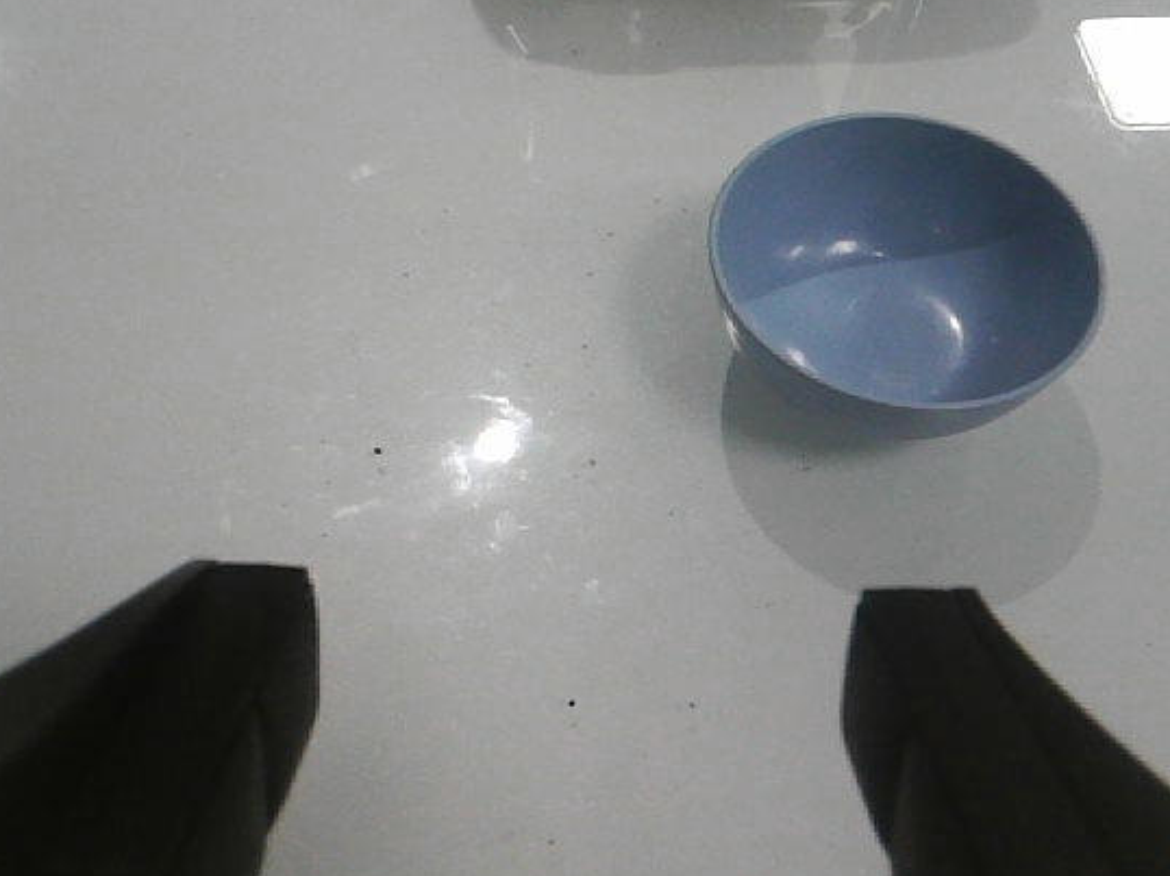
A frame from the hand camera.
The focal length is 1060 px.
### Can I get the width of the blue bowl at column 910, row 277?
roughly 5.2 inches

